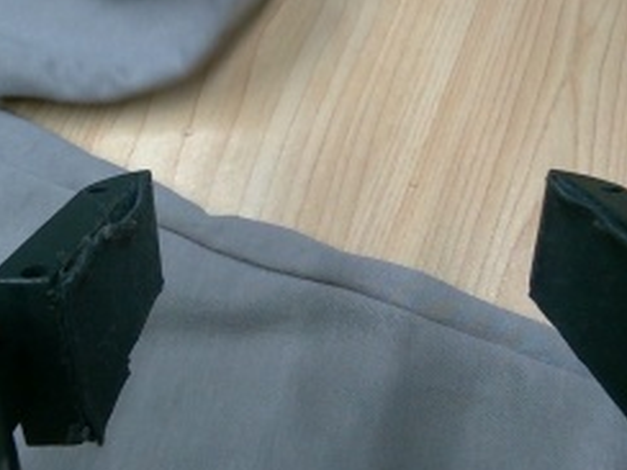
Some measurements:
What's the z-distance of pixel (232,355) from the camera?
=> 146 millimetres
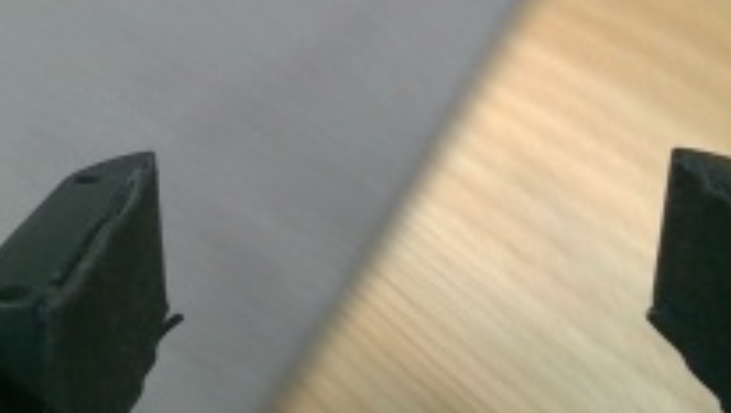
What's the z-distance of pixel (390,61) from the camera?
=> 169 millimetres
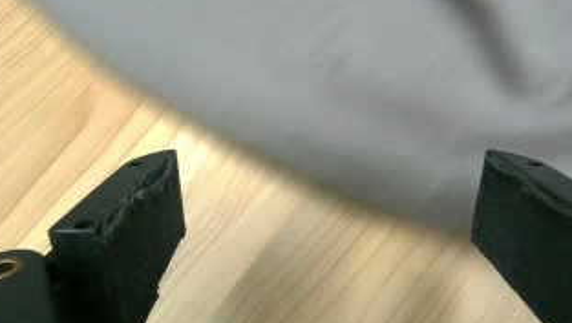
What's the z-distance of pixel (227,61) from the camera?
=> 163 millimetres
